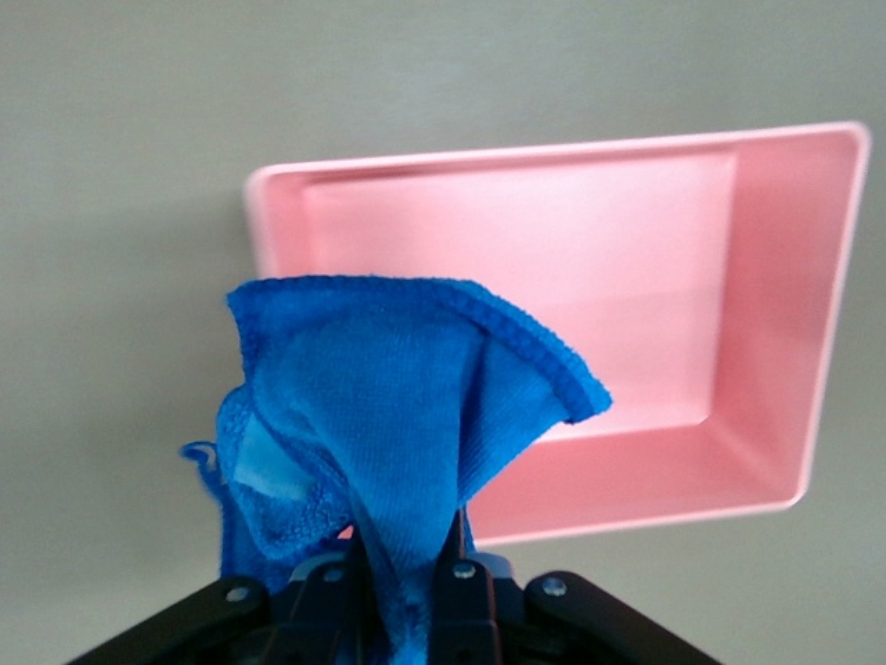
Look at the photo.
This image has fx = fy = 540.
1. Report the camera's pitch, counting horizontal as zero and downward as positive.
~70 degrees
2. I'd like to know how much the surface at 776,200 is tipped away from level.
~86 degrees
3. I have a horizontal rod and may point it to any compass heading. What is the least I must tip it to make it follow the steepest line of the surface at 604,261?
~0 degrees
